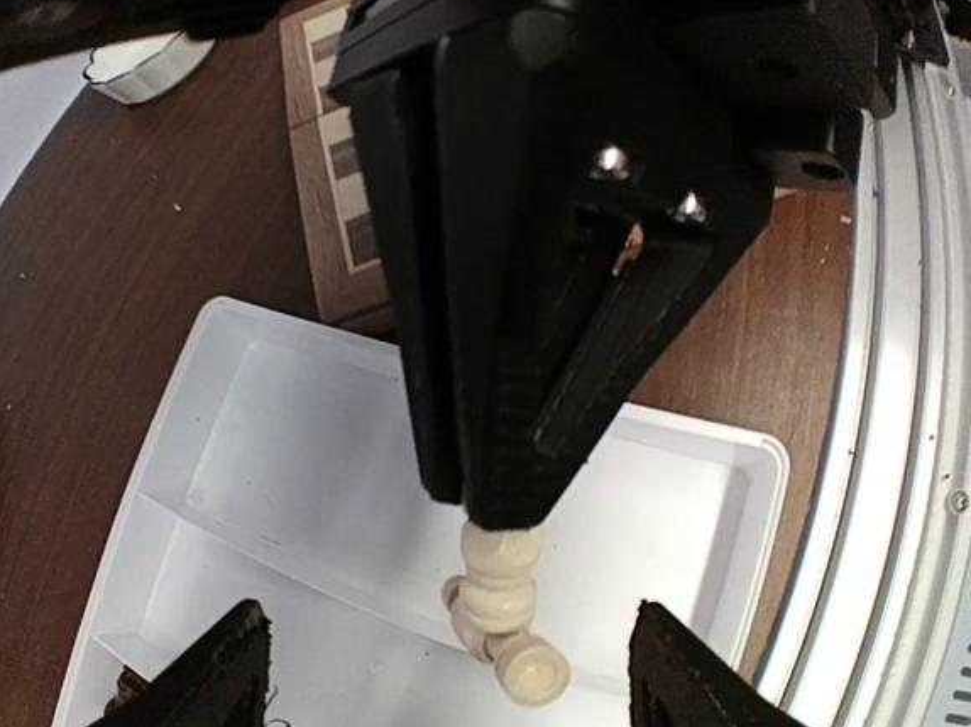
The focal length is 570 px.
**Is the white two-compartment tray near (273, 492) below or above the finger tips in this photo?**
above

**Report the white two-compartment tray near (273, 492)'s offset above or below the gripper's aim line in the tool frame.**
down 87 mm

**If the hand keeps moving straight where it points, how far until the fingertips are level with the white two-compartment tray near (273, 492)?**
144 mm

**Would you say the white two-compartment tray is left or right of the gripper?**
left

